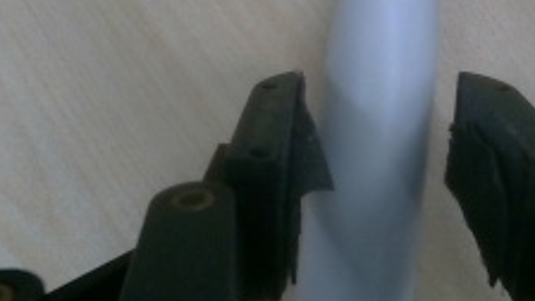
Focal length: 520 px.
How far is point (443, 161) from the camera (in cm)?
11.3
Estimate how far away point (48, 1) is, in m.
0.127
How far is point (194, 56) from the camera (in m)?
0.128
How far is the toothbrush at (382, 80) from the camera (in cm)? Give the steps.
Actual size ≈ 1.9 cm
Edges: (326, 75), (433, 85)
Size in the image = √((433 − 326)² + (85 − 75)²) = 107 px
Depth = focal length × actual size ÷ size in the image = 520 × 1.9 ÷ 107 = 9.2 cm
